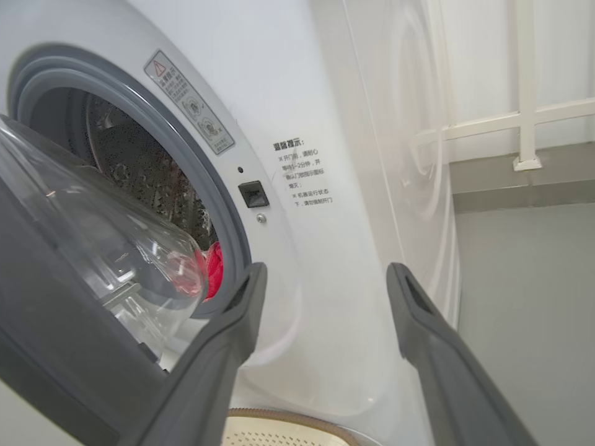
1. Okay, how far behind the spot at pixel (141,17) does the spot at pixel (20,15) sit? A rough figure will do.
Roughly 64 mm.
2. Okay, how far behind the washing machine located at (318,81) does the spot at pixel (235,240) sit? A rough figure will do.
Roughly 129 mm.
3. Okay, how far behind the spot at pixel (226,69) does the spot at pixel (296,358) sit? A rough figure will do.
Roughly 145 mm.
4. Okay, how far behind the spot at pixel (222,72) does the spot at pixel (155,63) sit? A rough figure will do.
Roughly 43 mm.
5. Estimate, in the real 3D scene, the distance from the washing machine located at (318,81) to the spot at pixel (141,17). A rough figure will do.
Roughly 128 mm.
